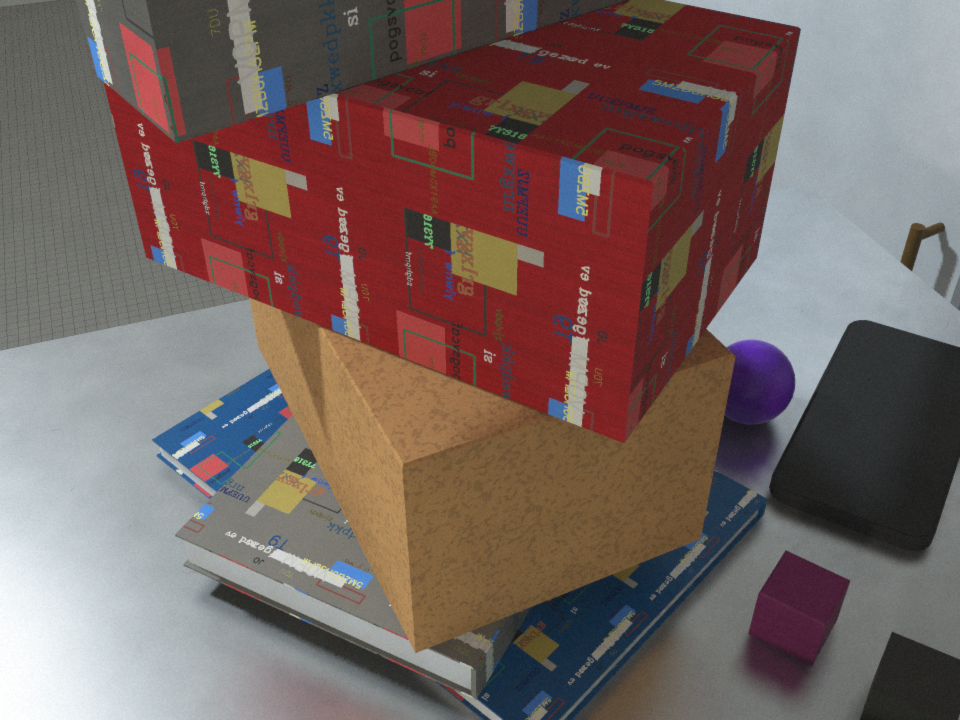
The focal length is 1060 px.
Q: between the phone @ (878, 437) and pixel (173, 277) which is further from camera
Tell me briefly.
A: Pixel (173, 277), it's more distant.
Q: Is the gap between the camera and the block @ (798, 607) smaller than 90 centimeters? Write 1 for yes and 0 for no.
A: 1
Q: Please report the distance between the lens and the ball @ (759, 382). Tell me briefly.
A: Depth: 47.5 centimeters.
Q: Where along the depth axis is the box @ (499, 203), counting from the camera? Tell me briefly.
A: Roughly 28.8 centimeters from the viewpoint.
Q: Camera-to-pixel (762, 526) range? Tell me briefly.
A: That's 45.1 centimeters.
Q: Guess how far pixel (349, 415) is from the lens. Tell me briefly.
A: About 35.6 centimeters.
